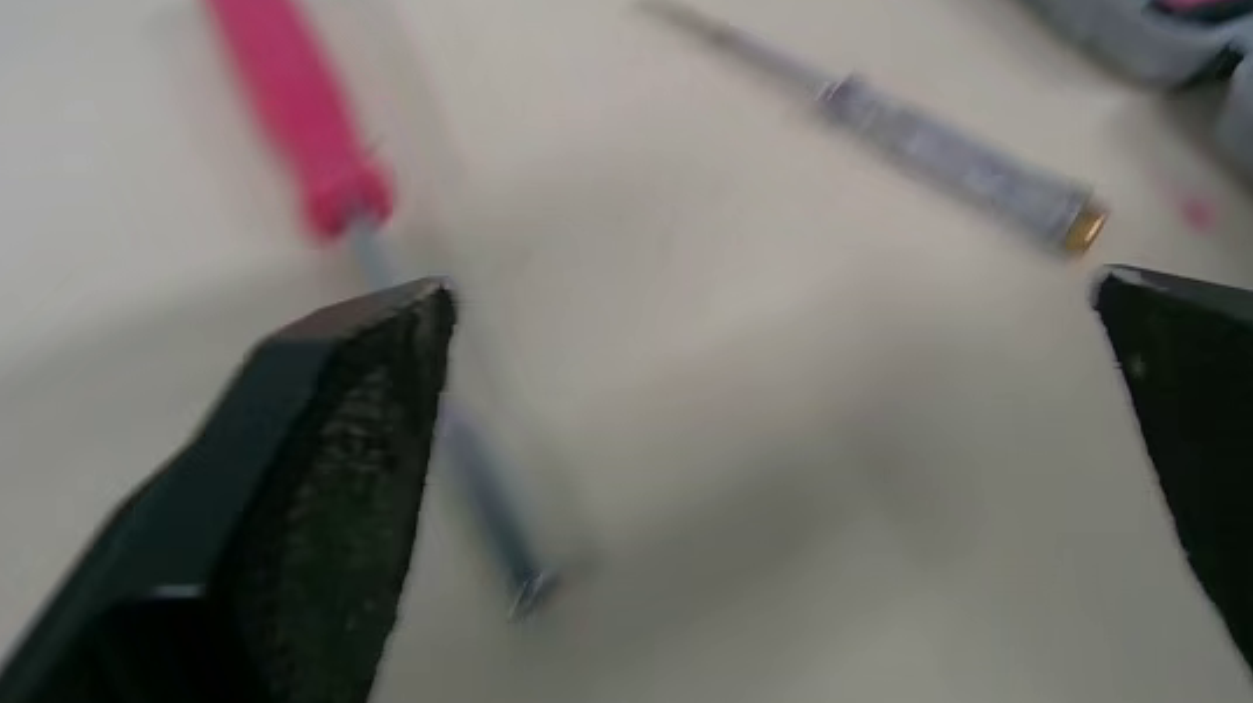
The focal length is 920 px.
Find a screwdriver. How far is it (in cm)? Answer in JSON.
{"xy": [1053, 206], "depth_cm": 20.3}
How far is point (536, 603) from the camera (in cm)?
14.1
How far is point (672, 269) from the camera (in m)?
0.188
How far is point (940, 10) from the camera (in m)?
0.250
